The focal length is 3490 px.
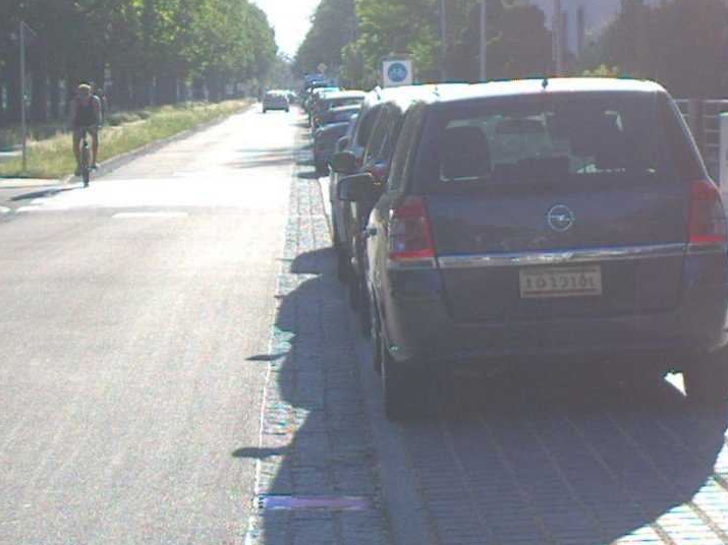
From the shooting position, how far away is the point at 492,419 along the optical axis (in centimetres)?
1704

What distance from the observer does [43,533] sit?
13039 mm

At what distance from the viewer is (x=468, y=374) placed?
677 inches

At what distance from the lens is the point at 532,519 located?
1317 centimetres

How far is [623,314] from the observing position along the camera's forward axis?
54.0 feet

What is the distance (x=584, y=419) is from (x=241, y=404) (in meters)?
2.32

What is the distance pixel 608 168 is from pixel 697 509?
11.5ft

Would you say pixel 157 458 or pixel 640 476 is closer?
pixel 640 476

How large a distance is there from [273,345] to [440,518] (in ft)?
28.5

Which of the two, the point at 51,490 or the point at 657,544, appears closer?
the point at 657,544

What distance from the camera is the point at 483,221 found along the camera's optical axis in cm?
1644

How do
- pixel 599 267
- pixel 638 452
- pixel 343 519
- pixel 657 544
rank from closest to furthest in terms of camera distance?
pixel 657 544 < pixel 343 519 < pixel 638 452 < pixel 599 267

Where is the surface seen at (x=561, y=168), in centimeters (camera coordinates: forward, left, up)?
(1651, -93, 49)

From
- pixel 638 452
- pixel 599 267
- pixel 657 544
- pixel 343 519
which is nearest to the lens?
pixel 657 544

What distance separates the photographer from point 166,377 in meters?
19.7

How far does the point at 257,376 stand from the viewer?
19.7 meters

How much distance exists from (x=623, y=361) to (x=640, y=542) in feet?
13.6

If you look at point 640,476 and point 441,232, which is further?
point 441,232

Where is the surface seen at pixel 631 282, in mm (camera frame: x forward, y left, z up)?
(16472, -1263, -46)

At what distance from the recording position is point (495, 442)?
16.0m

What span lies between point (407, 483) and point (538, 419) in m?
2.14

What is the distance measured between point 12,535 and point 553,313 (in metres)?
4.15

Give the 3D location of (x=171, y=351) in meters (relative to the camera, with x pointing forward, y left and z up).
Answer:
(21.70, 1.20, -0.49)
